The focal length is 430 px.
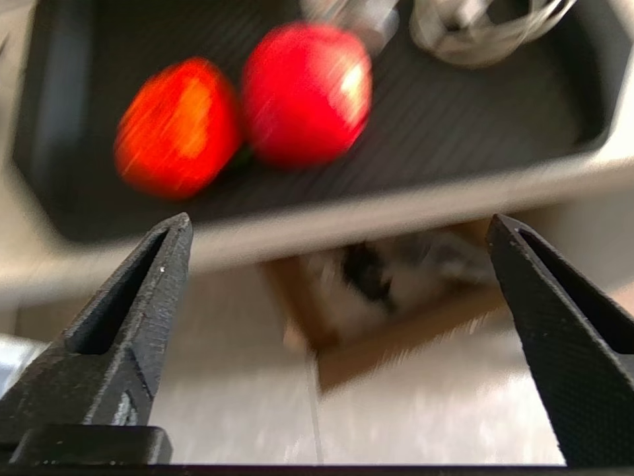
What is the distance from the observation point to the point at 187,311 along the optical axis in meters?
1.197

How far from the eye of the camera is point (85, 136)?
36.1 cm

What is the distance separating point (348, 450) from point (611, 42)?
100.5 centimetres

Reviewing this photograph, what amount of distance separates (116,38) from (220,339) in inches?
35.49

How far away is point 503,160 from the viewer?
0.303 meters

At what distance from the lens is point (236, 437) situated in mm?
1065

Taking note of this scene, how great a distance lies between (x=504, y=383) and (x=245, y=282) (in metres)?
0.731

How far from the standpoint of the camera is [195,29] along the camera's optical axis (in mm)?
384

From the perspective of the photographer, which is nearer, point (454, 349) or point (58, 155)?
point (58, 155)

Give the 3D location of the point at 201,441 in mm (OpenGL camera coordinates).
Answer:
(-291, -507, -1068)

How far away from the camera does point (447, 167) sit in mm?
304

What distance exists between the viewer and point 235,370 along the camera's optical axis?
1129mm

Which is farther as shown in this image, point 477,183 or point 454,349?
point 454,349

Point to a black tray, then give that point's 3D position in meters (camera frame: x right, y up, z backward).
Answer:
(463, 139), at (0.103, 0.070, -0.310)

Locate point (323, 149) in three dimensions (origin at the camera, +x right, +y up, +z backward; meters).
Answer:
(0.003, 0.056, -0.275)

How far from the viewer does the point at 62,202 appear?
1.087 ft

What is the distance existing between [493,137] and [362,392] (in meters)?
0.920

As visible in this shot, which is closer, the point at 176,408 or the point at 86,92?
the point at 86,92
